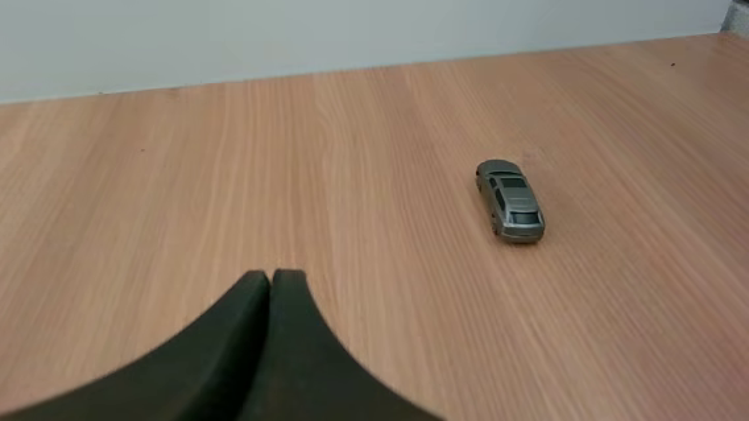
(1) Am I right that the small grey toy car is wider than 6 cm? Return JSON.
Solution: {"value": false}
